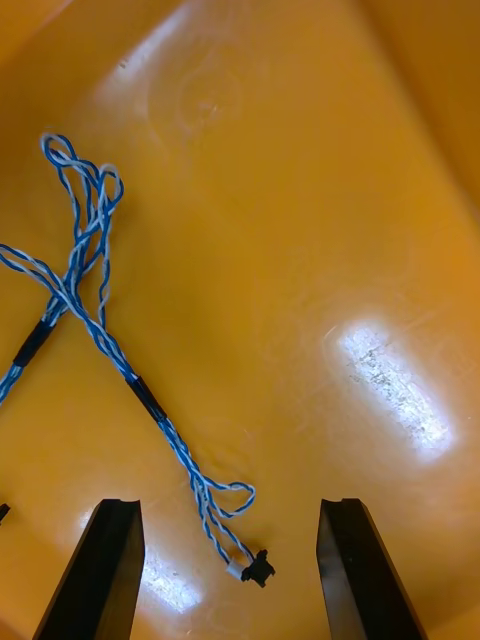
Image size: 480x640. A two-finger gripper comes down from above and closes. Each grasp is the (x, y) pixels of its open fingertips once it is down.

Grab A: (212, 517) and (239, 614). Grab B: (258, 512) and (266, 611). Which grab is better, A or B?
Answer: B

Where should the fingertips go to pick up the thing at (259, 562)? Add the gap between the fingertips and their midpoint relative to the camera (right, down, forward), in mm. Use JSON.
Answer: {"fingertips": [[235, 526], [276, 597]], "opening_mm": 45, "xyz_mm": [11, 109, 174]}

